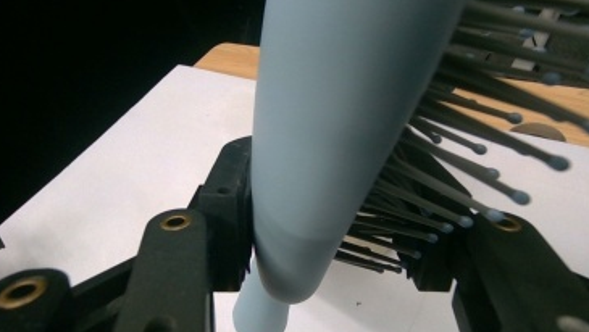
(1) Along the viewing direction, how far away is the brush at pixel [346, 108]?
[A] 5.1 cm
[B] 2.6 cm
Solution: [A] 5.1 cm
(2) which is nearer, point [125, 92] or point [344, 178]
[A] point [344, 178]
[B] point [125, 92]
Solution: [A] point [344, 178]
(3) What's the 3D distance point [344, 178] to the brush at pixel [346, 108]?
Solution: 1.4 cm
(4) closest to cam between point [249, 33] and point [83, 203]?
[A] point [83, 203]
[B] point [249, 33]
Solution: [A] point [83, 203]
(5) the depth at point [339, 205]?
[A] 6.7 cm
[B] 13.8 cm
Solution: [A] 6.7 cm
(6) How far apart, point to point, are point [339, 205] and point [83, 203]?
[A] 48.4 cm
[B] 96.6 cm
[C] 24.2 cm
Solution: [A] 48.4 cm
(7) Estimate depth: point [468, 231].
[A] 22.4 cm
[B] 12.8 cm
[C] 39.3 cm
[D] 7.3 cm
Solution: [D] 7.3 cm
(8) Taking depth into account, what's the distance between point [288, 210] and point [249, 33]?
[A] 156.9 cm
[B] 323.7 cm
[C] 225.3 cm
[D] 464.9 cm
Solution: [A] 156.9 cm
